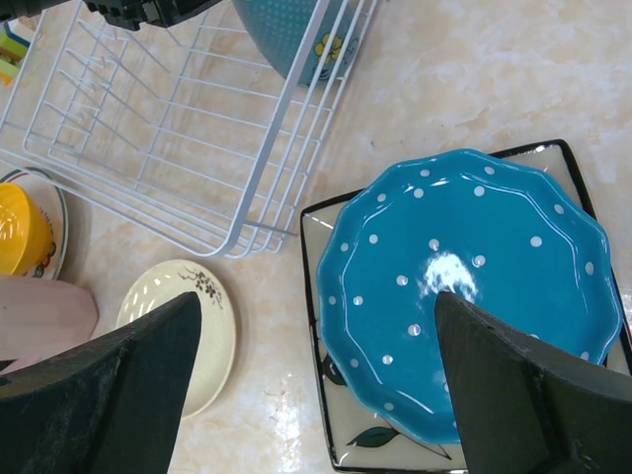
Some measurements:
> Which way must the camera pan, right or left, for the teal polka-dot plate seen at (474, 286) to arrive at the middle of the frame?
[A] left [B] right
B
> To drag the teal polka-dot plate seen at (474, 286) toward the middle of the image, which side of it do you hold, right or left?
[A] right [B] left
B
